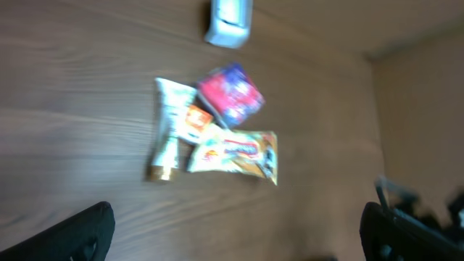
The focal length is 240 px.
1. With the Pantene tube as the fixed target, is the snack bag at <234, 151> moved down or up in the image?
Up.
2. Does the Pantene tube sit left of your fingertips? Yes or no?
Yes.
